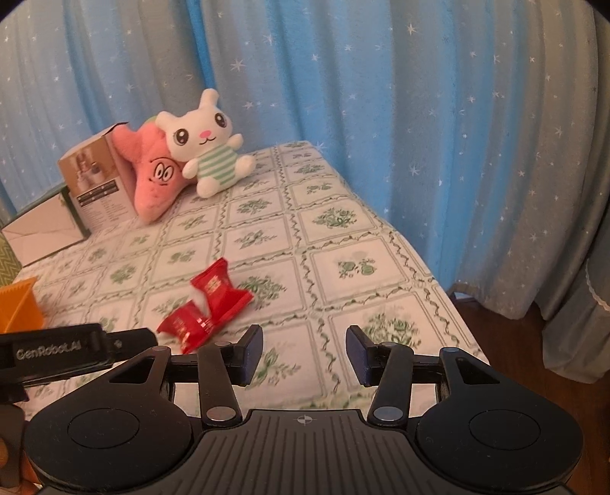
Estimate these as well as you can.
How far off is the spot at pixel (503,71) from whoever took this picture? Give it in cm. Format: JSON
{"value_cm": 47.5}
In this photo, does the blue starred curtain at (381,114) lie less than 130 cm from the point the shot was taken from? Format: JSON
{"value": true}
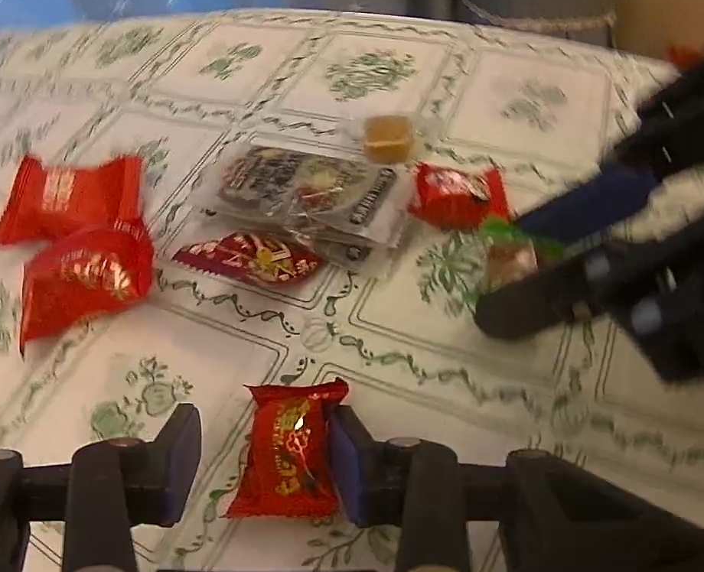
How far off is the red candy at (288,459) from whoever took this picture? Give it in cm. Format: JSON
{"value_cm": 14.8}
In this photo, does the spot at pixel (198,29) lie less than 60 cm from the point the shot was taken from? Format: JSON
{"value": true}
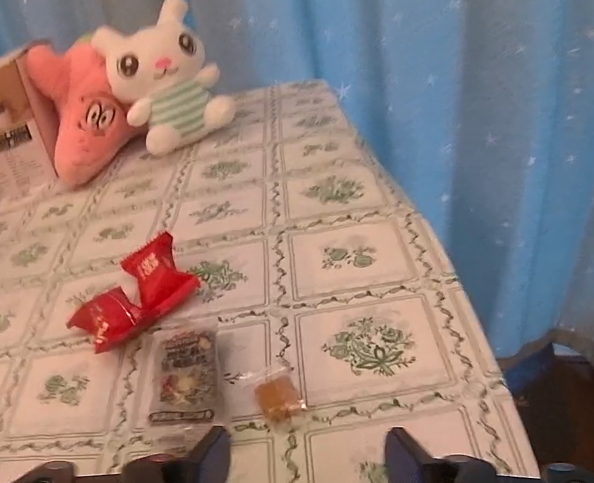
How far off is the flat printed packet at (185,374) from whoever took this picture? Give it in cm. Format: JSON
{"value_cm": 24.7}
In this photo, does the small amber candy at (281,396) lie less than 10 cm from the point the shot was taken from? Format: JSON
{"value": false}
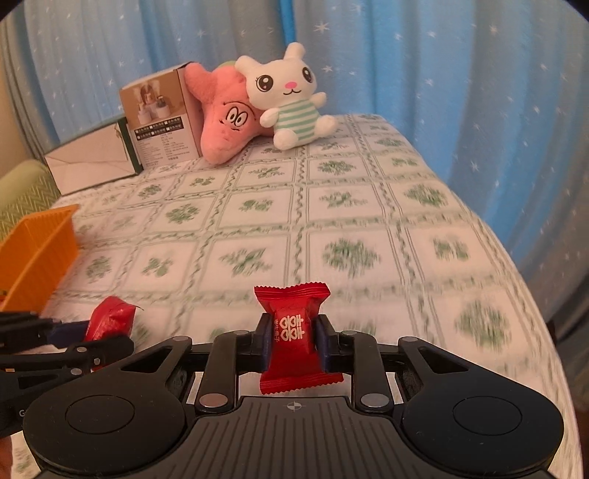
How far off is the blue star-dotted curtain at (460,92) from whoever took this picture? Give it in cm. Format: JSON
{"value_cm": 49.2}
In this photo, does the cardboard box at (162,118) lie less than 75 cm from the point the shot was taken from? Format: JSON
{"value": true}
